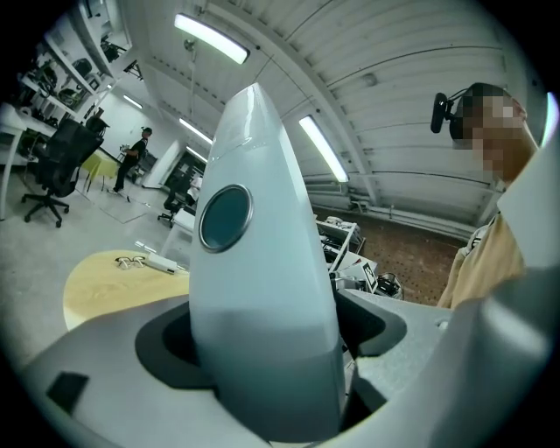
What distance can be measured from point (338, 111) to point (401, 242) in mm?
2368

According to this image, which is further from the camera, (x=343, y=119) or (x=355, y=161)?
(x=355, y=161)

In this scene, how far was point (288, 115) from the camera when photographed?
185.9 centimetres

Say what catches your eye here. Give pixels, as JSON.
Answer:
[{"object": "folder", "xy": [262, 271]}]

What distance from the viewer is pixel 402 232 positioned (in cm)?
194.0

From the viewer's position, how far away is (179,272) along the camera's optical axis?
52.8cm

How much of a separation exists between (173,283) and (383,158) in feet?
8.754

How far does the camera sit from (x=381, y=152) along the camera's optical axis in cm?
153.9

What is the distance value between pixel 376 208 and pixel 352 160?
1005 mm

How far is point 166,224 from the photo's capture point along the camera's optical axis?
2651 millimetres

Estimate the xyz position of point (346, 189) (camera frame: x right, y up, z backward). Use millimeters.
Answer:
(1388, 744, -2559)

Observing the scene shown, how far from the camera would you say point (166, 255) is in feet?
3.061

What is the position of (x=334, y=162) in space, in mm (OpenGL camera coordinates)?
(833, 955, -1821)

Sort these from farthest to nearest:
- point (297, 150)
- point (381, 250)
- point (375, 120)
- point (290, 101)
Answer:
point (297, 150), point (381, 250), point (290, 101), point (375, 120)

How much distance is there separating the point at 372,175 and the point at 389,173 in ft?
1.047

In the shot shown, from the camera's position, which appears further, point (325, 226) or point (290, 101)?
point (325, 226)

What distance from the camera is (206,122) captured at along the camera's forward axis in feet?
9.556

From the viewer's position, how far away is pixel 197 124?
3.221 meters
